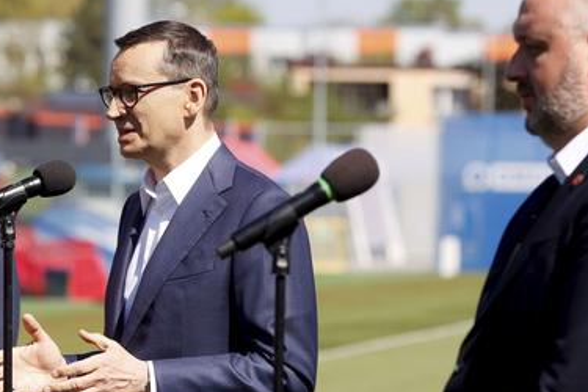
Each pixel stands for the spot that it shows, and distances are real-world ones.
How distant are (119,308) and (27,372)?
29 cm

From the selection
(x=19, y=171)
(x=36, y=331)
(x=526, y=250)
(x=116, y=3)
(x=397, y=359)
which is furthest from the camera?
(x=19, y=171)

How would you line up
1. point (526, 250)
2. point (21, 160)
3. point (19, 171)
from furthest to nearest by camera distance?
point (21, 160)
point (19, 171)
point (526, 250)

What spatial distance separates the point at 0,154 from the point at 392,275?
71.4ft

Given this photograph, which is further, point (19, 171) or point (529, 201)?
point (19, 171)

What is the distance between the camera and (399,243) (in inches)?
1614

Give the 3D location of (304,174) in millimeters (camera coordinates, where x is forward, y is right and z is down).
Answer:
(39739, 225, -435)

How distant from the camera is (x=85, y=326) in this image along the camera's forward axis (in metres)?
22.1

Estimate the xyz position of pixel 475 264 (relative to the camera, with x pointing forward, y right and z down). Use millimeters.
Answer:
(36985, 3475, 1305)

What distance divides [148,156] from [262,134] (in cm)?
5183

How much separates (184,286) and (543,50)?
1310 mm

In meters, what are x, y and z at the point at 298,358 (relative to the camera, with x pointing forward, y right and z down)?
(4.54, 0.01, 0.38)

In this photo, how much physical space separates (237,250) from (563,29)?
2.84 ft

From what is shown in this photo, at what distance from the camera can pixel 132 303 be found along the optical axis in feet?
15.4

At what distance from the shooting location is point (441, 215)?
123 ft

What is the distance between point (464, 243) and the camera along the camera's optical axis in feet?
121

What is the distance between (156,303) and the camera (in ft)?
15.2

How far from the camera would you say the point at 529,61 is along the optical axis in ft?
12.0

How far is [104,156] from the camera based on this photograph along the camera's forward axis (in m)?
54.8

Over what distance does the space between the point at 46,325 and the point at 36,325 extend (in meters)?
18.1

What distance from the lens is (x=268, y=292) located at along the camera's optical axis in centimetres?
453

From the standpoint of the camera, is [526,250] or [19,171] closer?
[526,250]

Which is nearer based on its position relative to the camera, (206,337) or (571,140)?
(571,140)
